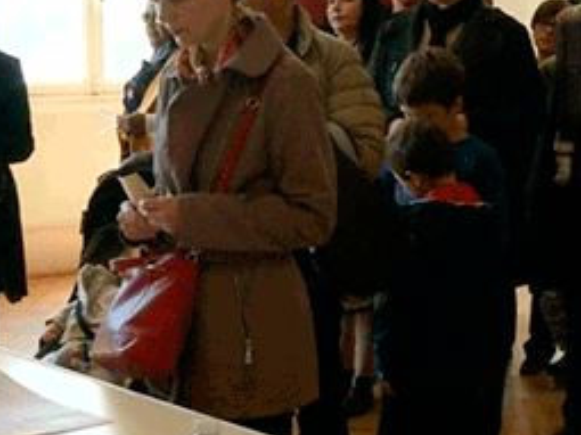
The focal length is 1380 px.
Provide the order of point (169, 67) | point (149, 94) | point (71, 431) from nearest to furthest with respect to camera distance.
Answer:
point (71, 431) < point (169, 67) < point (149, 94)

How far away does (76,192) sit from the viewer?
25.4ft

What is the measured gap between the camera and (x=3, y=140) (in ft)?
14.4

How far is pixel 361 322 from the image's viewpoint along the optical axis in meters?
4.75

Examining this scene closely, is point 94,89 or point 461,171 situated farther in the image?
point 94,89

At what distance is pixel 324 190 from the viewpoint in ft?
7.50

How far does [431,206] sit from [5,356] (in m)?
1.08

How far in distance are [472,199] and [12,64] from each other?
1.88m

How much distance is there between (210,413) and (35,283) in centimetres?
516

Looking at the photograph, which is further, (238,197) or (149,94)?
(149,94)

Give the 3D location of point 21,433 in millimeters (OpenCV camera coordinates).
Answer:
(-396, 320, 2015)

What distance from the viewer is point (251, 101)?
7.46 feet

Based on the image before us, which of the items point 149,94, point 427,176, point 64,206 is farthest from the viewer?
point 64,206

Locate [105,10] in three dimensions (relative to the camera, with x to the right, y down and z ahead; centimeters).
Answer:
(-109, -123, 809)

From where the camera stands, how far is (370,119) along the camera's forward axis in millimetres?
3339

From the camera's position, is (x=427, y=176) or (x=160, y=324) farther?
(x=427, y=176)

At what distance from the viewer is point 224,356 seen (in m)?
2.30

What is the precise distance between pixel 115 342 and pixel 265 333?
10.0 inches

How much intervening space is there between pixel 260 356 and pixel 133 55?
6.15 m

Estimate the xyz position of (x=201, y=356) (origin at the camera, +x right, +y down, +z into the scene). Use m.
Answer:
(-0.15, 0.23, 2.31)

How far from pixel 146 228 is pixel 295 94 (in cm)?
34

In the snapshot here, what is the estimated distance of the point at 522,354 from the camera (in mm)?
5899

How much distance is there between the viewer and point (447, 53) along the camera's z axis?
3484 millimetres
